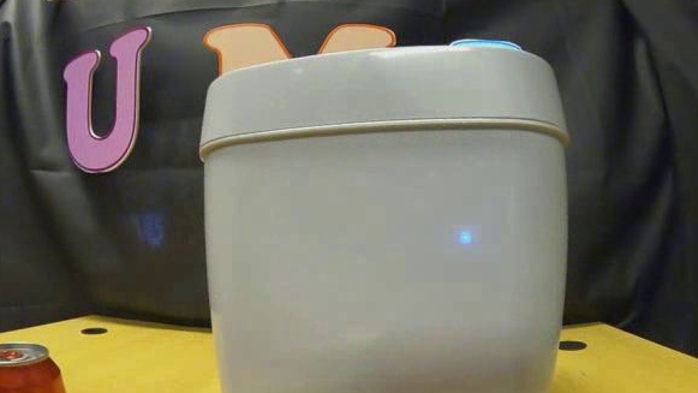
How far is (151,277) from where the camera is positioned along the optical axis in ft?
2.19

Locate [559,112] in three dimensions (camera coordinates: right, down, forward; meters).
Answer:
(0.103, -0.050, 0.166)

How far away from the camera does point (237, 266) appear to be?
17.6 centimetres

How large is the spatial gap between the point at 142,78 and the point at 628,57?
1.08 m

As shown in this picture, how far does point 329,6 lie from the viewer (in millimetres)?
676

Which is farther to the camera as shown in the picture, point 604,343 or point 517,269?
point 604,343

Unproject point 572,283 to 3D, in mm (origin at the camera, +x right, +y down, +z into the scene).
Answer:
(429, 173, 625)

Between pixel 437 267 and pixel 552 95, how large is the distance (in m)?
0.11

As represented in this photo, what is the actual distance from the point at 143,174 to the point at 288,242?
602 millimetres

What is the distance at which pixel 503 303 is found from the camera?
0.496ft

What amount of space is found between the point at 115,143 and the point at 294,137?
0.63 m

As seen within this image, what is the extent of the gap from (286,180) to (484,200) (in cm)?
8.9

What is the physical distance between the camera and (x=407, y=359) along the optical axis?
0.512ft

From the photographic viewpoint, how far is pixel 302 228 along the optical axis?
0.561ft

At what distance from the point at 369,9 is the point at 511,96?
643 mm

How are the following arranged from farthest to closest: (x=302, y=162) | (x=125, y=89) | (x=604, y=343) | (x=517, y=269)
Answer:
(x=125, y=89), (x=604, y=343), (x=302, y=162), (x=517, y=269)

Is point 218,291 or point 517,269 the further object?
point 218,291

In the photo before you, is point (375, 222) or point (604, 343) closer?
point (375, 222)

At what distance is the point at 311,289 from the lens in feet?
0.55

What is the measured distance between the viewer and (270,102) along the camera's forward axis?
0.18 metres

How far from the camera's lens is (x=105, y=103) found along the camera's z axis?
2.096 ft

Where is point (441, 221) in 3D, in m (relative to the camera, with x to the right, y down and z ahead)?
(0.040, 0.012, 0.160)

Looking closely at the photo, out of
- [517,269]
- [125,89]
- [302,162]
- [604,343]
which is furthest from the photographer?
[125,89]
